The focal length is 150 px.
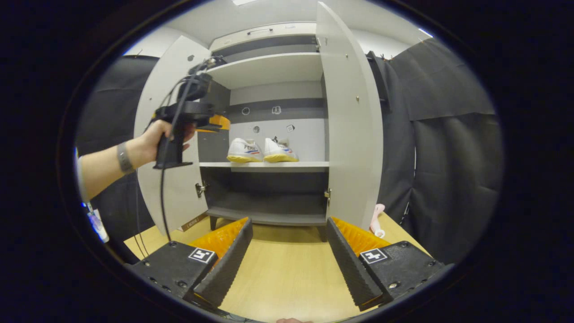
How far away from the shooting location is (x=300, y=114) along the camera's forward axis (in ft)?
2.088

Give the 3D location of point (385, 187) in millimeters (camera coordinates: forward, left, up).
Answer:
(818, -673, -174)

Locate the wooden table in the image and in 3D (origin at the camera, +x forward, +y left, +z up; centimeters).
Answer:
(287,273), at (29.4, 0.3, -34.9)

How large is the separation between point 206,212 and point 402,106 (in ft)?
4.490

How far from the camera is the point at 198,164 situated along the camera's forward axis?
0.445m

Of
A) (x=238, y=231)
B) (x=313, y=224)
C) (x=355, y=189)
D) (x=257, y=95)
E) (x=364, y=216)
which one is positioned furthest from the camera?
(x=257, y=95)

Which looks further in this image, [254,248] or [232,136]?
[232,136]

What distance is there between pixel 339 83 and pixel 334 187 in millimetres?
262

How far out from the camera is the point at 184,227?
0.433 meters

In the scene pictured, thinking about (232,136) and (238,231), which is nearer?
(238,231)

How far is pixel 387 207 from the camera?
0.820 metres

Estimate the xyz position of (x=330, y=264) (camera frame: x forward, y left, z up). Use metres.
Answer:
(0.318, -0.128, -0.341)

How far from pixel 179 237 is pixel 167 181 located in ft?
1.022

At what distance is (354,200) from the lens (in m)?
0.191

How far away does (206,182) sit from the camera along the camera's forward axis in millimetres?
494

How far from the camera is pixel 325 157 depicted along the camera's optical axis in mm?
631

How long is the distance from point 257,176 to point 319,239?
435 millimetres

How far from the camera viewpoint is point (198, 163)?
445 mm
